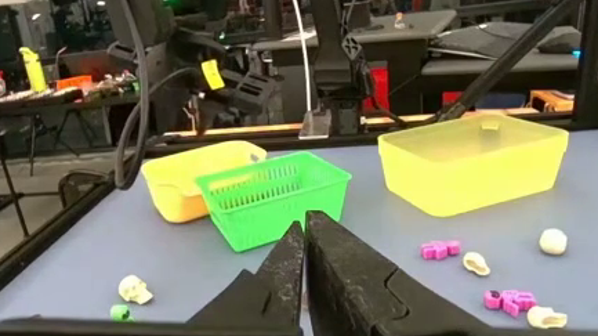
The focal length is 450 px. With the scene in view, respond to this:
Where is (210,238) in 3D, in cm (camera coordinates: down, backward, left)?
(8.0, -50.1, 10.1)

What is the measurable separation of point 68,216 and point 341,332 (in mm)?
567

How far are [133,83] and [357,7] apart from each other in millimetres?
1358

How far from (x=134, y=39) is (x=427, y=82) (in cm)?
81.9

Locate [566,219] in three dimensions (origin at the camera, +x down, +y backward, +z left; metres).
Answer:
(0.052, -0.486, -0.270)

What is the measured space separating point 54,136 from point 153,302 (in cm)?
352.2

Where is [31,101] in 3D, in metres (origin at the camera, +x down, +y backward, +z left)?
(-0.327, -2.066, 1.326)

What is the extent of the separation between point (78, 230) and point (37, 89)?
2.130 meters

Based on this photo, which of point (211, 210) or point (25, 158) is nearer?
point (211, 210)

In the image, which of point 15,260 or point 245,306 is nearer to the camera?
point 245,306

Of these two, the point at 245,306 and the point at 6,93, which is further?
the point at 6,93

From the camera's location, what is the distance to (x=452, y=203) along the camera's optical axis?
19.79 inches

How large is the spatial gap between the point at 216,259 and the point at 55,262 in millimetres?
185

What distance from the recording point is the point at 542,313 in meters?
0.341

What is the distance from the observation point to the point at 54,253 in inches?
19.27

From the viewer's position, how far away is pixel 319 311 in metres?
0.088

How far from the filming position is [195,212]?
0.537 m

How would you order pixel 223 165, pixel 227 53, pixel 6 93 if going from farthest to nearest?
1. pixel 6 93
2. pixel 223 165
3. pixel 227 53

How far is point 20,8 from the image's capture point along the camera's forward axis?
308.7 centimetres

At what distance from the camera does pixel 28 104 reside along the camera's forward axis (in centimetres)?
206.7

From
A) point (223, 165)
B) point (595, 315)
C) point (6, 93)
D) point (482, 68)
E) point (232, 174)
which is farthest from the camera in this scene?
point (6, 93)

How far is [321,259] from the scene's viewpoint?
8.4 centimetres

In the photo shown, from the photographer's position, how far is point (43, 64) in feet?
7.692
